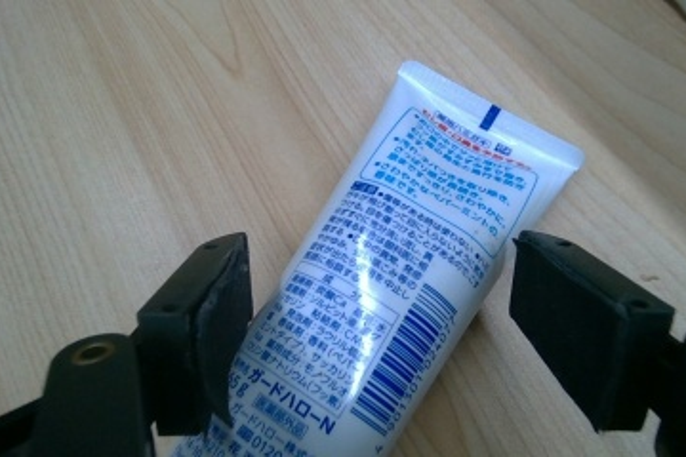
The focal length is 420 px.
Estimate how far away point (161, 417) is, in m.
0.067
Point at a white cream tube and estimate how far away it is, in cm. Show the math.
Pixel: (401, 286)
Edge pixels: (295, 254), (452, 348)
Span in pixels = sqrt((452 - 295)^2 + (348 - 254)^2) = 183 px
Real span: about 4.4 cm
Depth = focal length * real span / span in pixels = 420 * 4.4 / 183 = 10.1 cm
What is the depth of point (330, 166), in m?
0.133
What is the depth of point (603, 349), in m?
0.068
